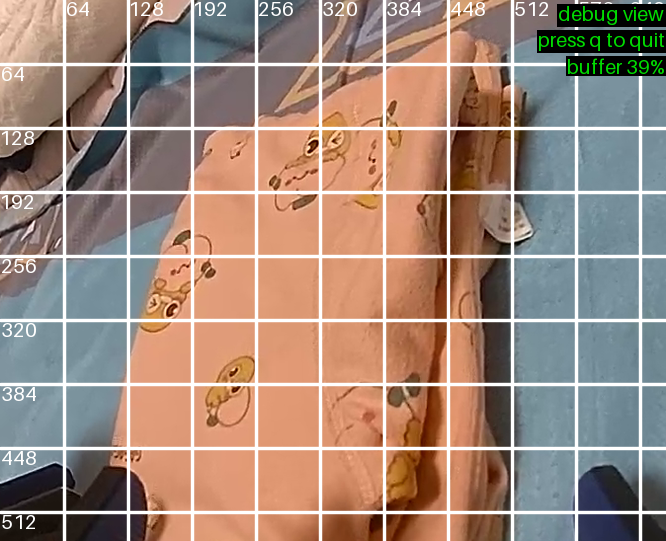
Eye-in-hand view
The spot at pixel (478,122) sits 8.0 inches from the camera.
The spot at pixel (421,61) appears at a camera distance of 8.2 inches.
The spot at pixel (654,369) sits 5.1 inches from the camera.
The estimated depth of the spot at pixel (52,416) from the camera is 13.7 inches.
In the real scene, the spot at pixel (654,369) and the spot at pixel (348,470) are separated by 3.2 inches, point to point.
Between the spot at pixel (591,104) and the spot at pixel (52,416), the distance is 13.6 inches.
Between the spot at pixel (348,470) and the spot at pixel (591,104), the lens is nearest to the spot at pixel (348,470).
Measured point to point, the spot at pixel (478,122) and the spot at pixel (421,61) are 1.2 inches apart.
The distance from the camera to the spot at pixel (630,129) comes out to 6.8 inches.
